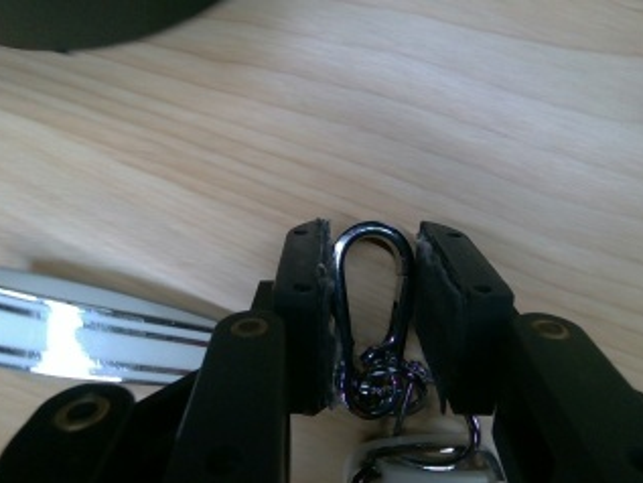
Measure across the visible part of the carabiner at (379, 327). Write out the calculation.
Actual span ≈ 4.3 cm
Endpoints: (373, 221), (384, 414)
Span in the image = √((384 - 373)² + (414 - 221)²) = 193 px
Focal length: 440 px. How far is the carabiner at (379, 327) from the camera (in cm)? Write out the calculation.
Distance = focal length · actual span / span in the image = 440 · 4.3 / 193 = 9.8 cm
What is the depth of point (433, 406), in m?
0.09
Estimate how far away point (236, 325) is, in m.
0.07
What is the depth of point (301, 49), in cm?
10.9
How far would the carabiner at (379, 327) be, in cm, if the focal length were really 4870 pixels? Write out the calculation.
Distance = focal length · actual span / span in the image = 4870 · 4.3 / 193 = 108.5 cm
